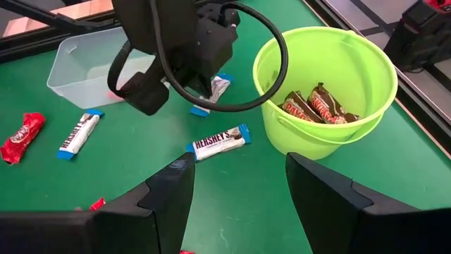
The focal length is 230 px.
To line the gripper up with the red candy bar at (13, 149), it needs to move 340mm to the left.
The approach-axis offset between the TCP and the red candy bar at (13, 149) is 220mm.
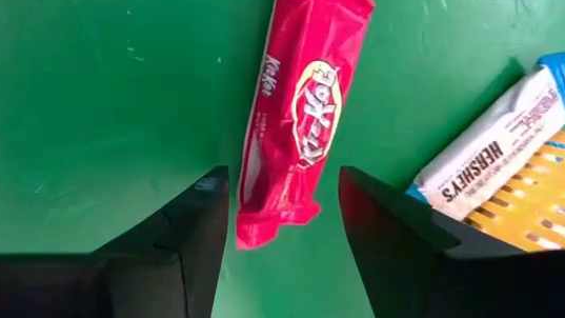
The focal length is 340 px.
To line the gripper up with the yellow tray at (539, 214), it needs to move 96mm to the right.
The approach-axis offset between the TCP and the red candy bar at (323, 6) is 11mm.
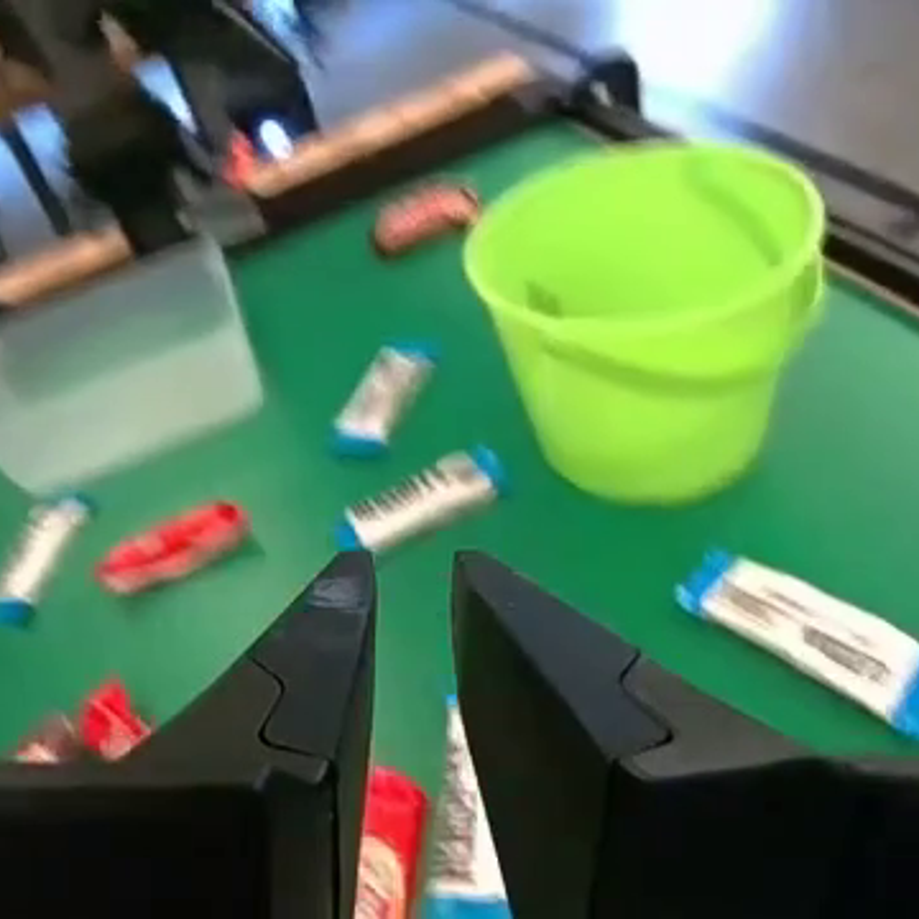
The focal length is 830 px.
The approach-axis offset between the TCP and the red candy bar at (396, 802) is 147mm.
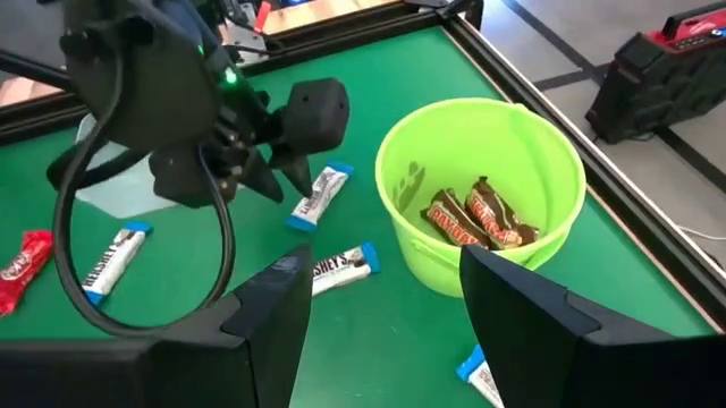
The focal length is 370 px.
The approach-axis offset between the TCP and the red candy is 223mm.
